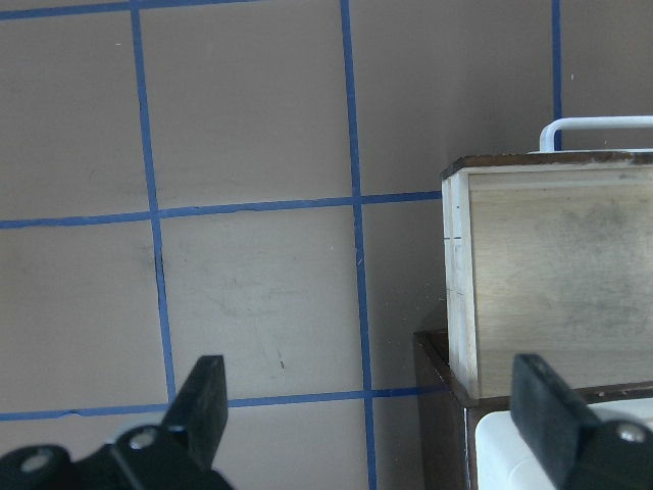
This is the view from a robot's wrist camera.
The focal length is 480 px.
1. As seen in the photo, which lies farther from the camera: the point at (x=26, y=369) or the point at (x=624, y=275)?
Looks like the point at (x=26, y=369).
2. Find the distance between the point at (x=57, y=275) and the camera. Use m.
The camera is 0.57 m from the point at (x=57, y=275).
3. How far off is the point at (x=457, y=217) from whoever took this picture? Use m.
About 0.42 m.
4. how far between the point at (x=156, y=371) and the point at (x=184, y=329)
Use m.
I get 0.06 m.
5. Between the point at (x=624, y=275) and the point at (x=26, y=369), what's the distance? Use m.
About 0.67 m, straight-line.
6. Estimate the camera's range to the point at (x=156, y=371). Use m.
Depth: 0.58 m.
